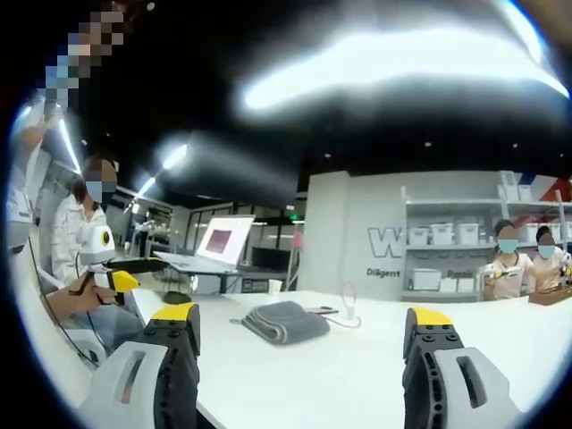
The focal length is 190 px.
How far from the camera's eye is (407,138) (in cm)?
206.9

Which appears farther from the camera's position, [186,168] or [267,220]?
[267,220]

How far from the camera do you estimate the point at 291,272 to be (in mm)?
3079

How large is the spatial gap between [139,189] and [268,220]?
14.166 ft

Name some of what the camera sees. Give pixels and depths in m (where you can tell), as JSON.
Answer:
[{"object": "looped cable", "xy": [349, 304]}, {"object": "table", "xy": [357, 366], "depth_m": 0.271}]

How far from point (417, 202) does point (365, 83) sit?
1526mm

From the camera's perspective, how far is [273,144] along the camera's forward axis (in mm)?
866

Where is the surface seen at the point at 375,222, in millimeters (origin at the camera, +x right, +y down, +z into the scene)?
(1245, -5, 2821)

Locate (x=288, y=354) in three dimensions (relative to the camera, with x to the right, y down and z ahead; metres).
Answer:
(-0.019, 0.271, 0.320)

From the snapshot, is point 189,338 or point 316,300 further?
point 316,300

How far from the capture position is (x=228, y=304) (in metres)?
0.642

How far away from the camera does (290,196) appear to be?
82.0 centimetres

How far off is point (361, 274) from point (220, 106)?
3154mm

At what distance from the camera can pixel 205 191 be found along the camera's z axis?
73.5 centimetres

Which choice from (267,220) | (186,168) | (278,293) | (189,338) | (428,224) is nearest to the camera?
(189,338)

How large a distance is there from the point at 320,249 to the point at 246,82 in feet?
8.435

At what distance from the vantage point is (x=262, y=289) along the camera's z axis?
259.3 cm

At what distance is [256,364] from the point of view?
0.262m
